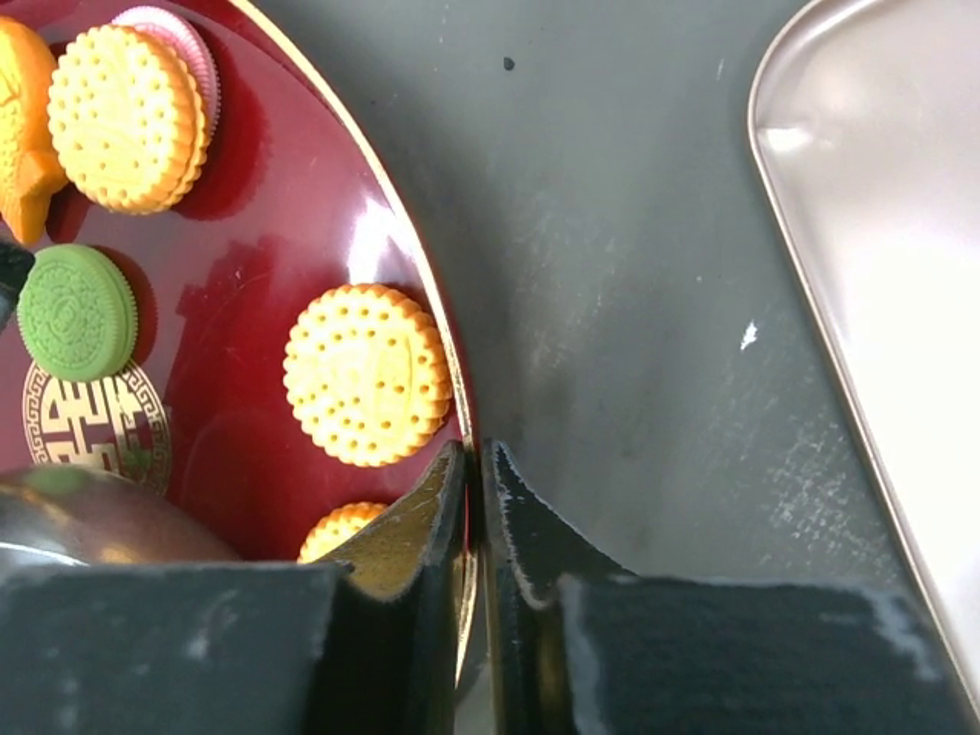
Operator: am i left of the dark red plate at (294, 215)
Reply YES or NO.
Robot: NO
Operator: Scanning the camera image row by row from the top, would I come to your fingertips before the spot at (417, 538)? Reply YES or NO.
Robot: YES
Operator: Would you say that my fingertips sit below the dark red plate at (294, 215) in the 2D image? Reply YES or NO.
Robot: YES
